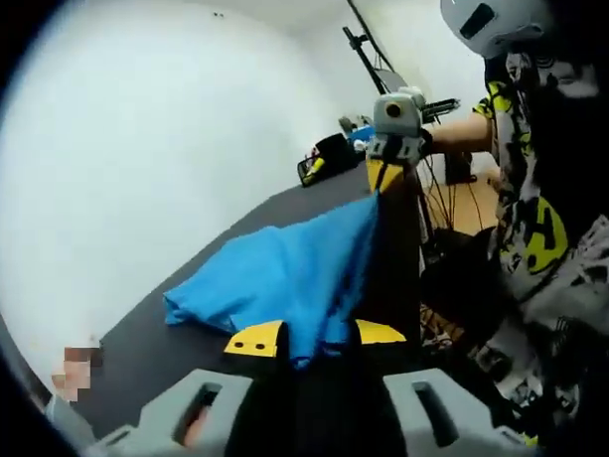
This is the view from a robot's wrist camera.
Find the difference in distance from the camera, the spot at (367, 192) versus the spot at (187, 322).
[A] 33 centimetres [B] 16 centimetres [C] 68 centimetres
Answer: B
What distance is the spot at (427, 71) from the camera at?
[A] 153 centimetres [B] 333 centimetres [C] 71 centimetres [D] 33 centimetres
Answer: A
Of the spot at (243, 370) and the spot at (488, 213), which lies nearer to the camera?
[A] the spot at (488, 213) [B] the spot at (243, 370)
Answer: B
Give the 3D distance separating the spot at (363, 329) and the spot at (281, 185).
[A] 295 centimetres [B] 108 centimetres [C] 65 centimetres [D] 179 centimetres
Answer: B
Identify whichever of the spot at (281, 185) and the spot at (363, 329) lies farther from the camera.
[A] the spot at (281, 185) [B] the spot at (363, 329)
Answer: A
